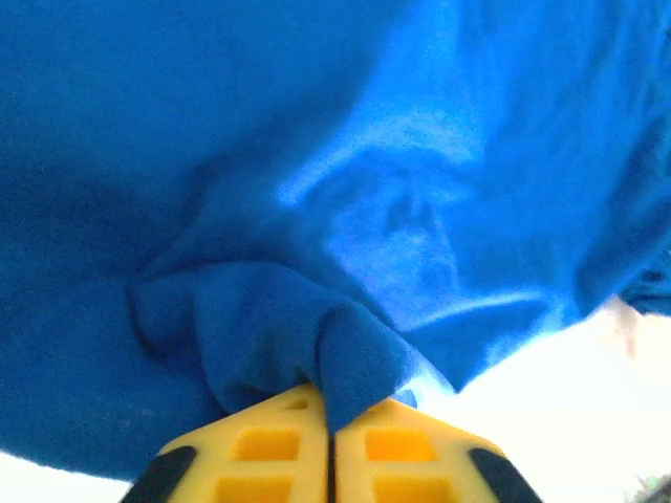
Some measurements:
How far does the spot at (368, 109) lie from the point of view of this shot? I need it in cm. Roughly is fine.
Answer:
16
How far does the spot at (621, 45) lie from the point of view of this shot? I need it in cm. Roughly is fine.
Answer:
27
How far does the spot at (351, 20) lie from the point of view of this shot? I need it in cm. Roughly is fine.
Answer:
15
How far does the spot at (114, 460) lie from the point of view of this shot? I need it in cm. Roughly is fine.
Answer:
11
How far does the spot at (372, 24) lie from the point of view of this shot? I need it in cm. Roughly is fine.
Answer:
16
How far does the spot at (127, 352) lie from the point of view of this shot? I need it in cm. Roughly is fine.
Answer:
11
